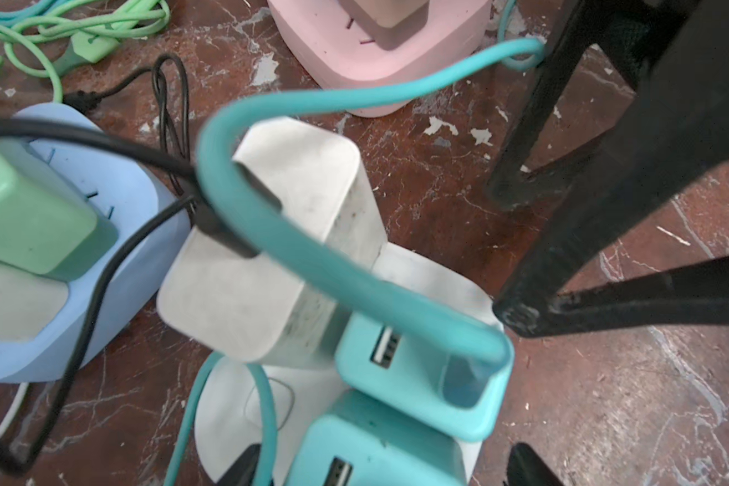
Q: In a mirror-image copy of the picture, is the pink socket block at [343, 59] farther right than the white rounded plastic socket block at [232, 301]?
A: no
Q: Assuming x increases rightward, does the white rounded plastic socket block at [232, 301] have a smaller x-coordinate than the image's centre pixel?
A: yes
Q: If both were the same real size, which would look smaller in the photo: the white rounded plastic socket block at [232, 301] or the pink socket block at [343, 59]?
A: the pink socket block
Q: Would a depth camera at this viewpoint give the white rounded plastic socket block at [232, 301] a greater depth reading than the pink socket block at [343, 59]?
A: no
Q: If the items were listed from top to bottom as they appear in the image, would the white rounded plastic socket block at [232, 301] come after the teal cube-shaped charger plug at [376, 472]?
A: no
